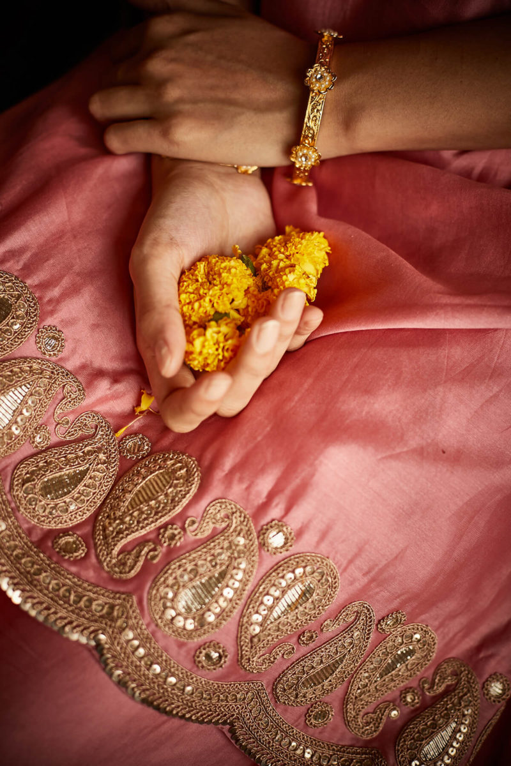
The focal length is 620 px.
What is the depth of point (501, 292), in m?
0.215
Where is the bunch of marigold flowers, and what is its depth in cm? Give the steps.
Position in the image: (244, 292)
Opposite edges: (187, 337), (322, 232)
Span in the image = sqrt((322 - 187)**2 + (337 - 232)**2) = 171 px
Actual span ~ 6.3 cm
Distance from the camera = focal length * actual span / span in the image = 620 * 6.3 / 171 = 22.8 cm
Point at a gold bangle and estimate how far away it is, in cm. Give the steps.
Position in the image: (315, 108)
Opposite edges: (299, 185), (330, 29)
Span in the image = sqrt((330 - 299)**2 + (185 - 29)**2) = 159 px
Actual span ~ 6.5 cm
Distance from the camera = focal length * actual span / span in the image = 620 * 6.5 / 159 = 25.3 cm
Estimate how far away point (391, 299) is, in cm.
22.4
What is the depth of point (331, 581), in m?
0.204
